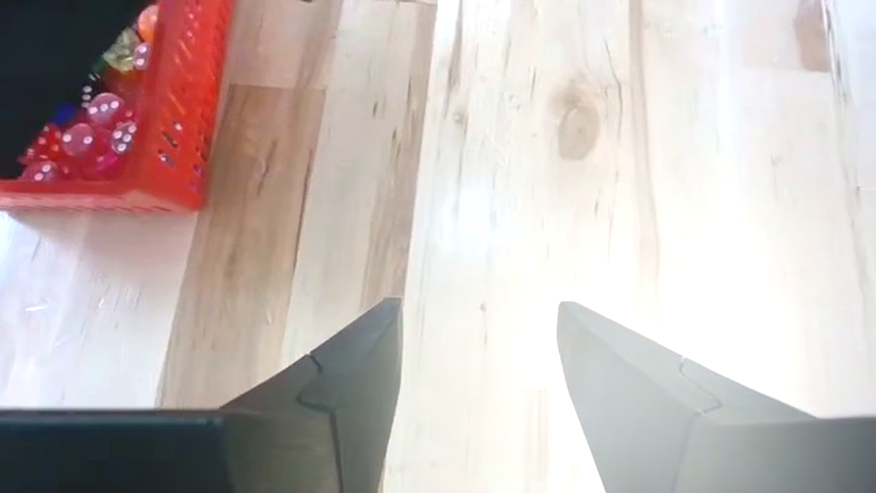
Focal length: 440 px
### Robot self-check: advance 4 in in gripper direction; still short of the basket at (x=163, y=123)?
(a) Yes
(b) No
(b)

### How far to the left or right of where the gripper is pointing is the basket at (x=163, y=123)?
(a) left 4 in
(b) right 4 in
(a)

